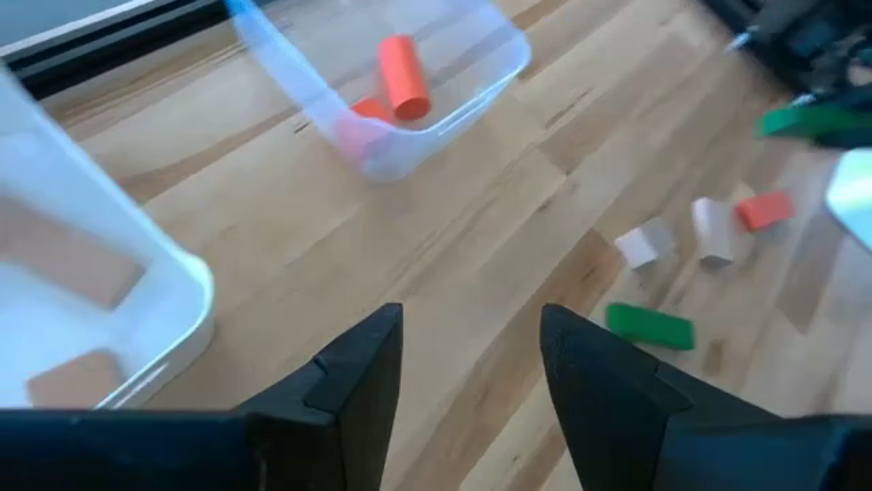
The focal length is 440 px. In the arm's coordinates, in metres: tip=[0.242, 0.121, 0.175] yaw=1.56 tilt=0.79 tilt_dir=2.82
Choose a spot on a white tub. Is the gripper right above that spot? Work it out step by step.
White tub: pixel (79, 304)
Where the gripper would land: (367, 392)
Error right in the picture ≈ -0.166 m
Error up in the picture ≈ 0.043 m
Picture right, in the arm's axes = (cos(yaw), sin(yaw)) = (cos(1.56), sin(1.56)) = (0.011, 1.000)
Picture up, in the arm's axes = (-sin(yaw), cos(yaw)) = (-1.000, 0.011)
Move = error right × picture right + error up × picture up = -0.166 × (0.011, 1.000) + 0.043 × (-1.000, 0.011) = (-0.045, -0.166) m
Goal = tip + move = (0.242, 0.121) + (-0.045, -0.166) = (0.197, -0.045) m
Length of the move = √((-0.045)² + (-0.166)²) = 0.172 m
Lined up (within 0.02 m)? 0.172 ≥ 0.02, so no
